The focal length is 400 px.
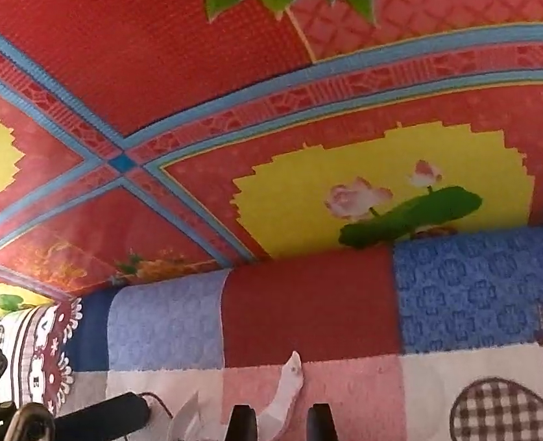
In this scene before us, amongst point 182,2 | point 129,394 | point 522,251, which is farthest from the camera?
point 129,394

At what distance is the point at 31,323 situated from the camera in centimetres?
23.9

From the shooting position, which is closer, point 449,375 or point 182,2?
point 182,2

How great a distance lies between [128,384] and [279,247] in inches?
3.90

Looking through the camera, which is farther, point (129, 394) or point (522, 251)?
point (129, 394)

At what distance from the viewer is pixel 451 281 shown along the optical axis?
131mm

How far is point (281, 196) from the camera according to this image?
0.145 meters

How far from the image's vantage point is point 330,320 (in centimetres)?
14.5

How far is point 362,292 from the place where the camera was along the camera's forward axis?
0.145 meters

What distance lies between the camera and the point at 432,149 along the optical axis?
0.115 m

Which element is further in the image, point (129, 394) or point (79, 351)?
point (79, 351)

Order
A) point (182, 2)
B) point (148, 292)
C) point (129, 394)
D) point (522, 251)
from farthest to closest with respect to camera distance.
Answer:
1. point (148, 292)
2. point (129, 394)
3. point (522, 251)
4. point (182, 2)

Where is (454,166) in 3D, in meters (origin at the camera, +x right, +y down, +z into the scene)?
(0.058, -0.020, 0.119)

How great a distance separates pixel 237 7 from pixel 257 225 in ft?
0.307

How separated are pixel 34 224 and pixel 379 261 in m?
0.155

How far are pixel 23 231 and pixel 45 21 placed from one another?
0.407 ft

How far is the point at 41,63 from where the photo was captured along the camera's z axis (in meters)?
0.093

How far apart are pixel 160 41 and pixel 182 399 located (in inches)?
5.45

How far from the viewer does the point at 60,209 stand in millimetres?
157

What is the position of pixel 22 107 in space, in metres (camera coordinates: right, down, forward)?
(-0.077, -0.040, 0.106)

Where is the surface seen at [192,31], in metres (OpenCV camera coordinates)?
(-0.019, -0.047, 0.089)

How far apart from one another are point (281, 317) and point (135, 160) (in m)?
0.082

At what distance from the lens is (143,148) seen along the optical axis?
0.126 m
